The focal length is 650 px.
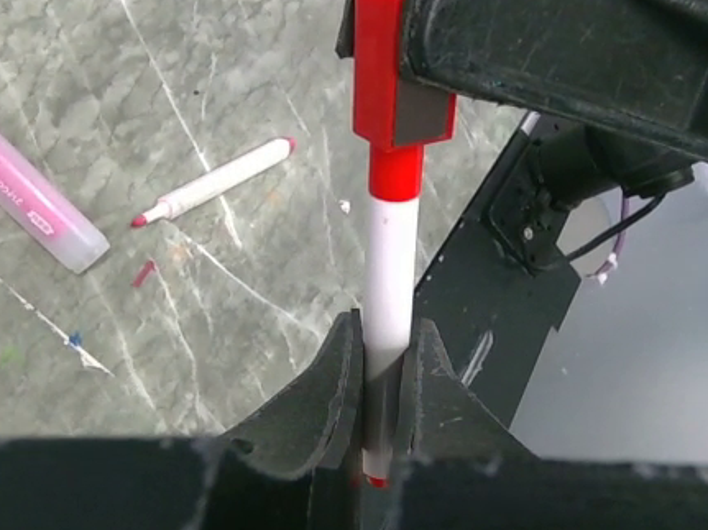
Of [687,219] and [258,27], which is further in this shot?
[687,219]

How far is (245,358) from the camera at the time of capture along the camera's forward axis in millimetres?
352

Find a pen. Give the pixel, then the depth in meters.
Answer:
(386,260), 0.113 meters

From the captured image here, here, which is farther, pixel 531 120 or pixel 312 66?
pixel 531 120

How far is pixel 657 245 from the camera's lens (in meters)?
0.64

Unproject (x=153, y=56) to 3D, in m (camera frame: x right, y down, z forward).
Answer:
(-0.111, -0.116, 0.368)

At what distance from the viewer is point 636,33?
0.337 feet

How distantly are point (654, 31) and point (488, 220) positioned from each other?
0.38 metres

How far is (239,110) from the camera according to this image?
1.280ft

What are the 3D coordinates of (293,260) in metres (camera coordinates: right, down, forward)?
(-0.035, -0.003, 0.385)

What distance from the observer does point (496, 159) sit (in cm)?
52.2

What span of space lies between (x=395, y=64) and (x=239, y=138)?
307mm

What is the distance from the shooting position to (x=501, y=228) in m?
0.48

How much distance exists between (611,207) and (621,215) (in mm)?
13

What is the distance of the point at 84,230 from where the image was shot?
302mm

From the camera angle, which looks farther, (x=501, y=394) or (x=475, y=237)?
(x=475, y=237)

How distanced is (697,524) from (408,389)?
69 millimetres

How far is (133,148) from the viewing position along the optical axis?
347 mm
